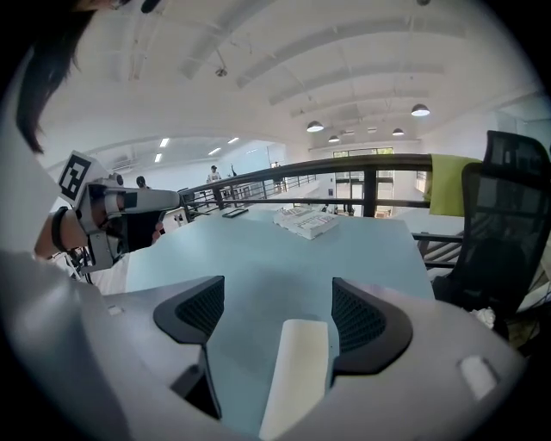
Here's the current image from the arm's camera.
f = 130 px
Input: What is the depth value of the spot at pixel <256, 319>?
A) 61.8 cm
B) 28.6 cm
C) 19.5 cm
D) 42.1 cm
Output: C
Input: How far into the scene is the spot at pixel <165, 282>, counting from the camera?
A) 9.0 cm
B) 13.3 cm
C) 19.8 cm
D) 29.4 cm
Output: D
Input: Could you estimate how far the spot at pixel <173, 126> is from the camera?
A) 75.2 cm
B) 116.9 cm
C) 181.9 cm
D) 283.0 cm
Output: C
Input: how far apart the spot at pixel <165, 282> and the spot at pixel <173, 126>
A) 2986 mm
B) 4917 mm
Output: A
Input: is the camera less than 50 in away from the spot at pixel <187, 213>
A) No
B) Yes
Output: A
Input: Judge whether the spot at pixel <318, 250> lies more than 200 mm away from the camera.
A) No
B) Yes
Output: B
